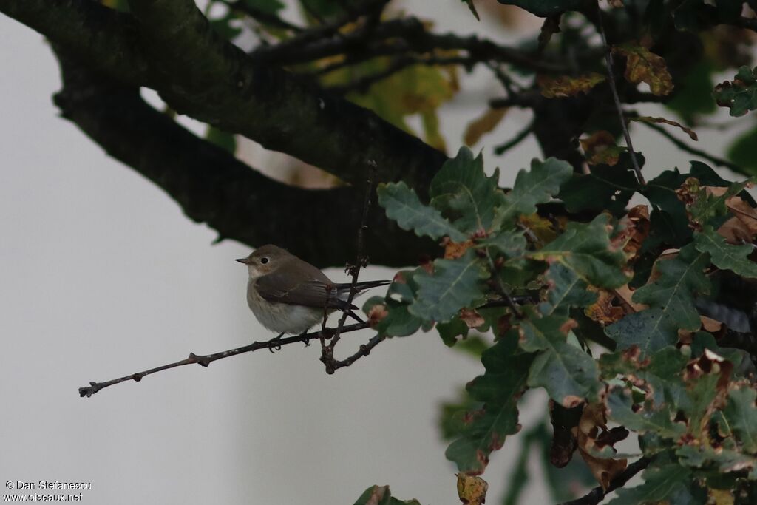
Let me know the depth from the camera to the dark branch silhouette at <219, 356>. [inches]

43.4 inches

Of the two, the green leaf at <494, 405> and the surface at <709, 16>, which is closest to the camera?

The green leaf at <494, 405>

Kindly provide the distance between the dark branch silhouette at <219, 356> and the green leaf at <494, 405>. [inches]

8.9 inches

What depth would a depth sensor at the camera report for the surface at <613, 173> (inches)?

46.3 inches

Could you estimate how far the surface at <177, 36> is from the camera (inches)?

48.0 inches

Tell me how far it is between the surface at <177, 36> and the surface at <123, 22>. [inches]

2.7 inches

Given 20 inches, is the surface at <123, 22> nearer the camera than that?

No

